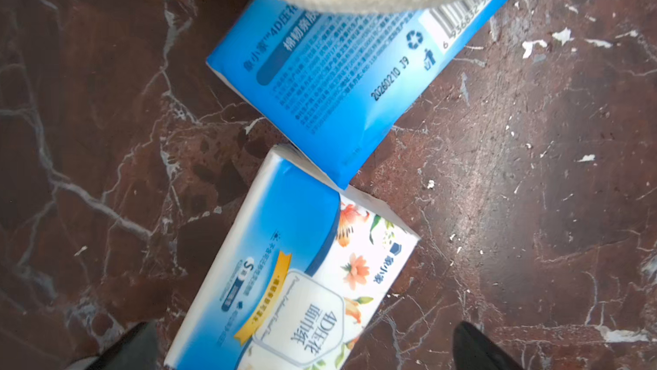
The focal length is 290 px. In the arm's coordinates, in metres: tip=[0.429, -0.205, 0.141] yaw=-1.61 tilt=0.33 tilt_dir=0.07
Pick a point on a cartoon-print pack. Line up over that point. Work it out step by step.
Cartoon-print pack: at (290, 309)
Where the gripper would land: (312, 260)
Gap right in the image ~ -0.012 m
Gap up in the image ~ -0.025 m
Image right, in the arm's axes = (cos(yaw), sin(yaw)) = (cos(-1.61), sin(-1.61)) = (-0.039, -0.999)
Image up, in the arm's axes = (-sin(yaw), cos(yaw)) = (0.999, -0.039)
Move = gap right * image right + gap up * image up = -0.012 * (-0.039, -0.999) + (-0.025) * (0.999, -0.039) = (-0.025, 0.013) m
Goal = tip + move = (0.429, -0.205) + (-0.025, 0.013) = (0.404, -0.192) m
Distance to move = sqrt((-0.025)**2 + 0.013**2) = 0.028 m
Lined up to begin with (within 0.02 m)? 0.028 >= 0.02, so no
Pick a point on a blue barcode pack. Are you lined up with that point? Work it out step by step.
Blue barcode pack: at (345, 68)
Where the gripper would land: (312, 260)
Gap right in the image ~ 0.016 m
Gap up in the image ~ 0.089 m
Image right, in the arm's axes = (cos(yaw), sin(yaw)) = (cos(-1.61), sin(-1.61)) = (-0.039, -0.999)
Image up, in the arm's axes = (-sin(yaw), cos(yaw)) = (0.999, -0.039)
Move = gap right * image right + gap up * image up = 0.016 * (-0.039, -0.999) + 0.089 * (0.999, -0.039) = (0.088, -0.019) m
Goal = tip + move = (0.429, -0.205) + (0.088, -0.019) = (0.517, -0.224) m
Distance to move = sqrt(0.088**2 + (-0.019)**2) = 0.090 m
Lined up (within 0.02 m)? 0.090 >= 0.02, so no
